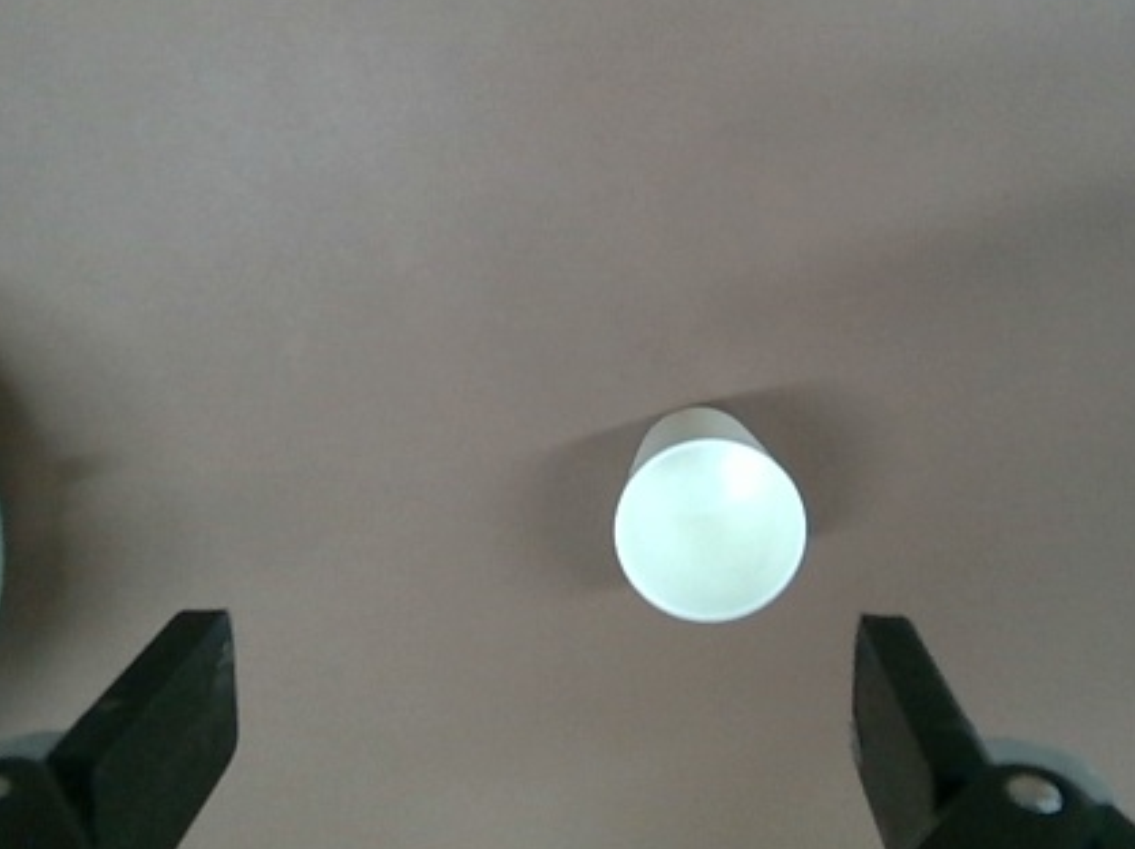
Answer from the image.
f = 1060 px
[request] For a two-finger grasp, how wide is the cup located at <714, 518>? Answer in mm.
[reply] About 77 mm
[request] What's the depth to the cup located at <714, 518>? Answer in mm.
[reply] About 423 mm
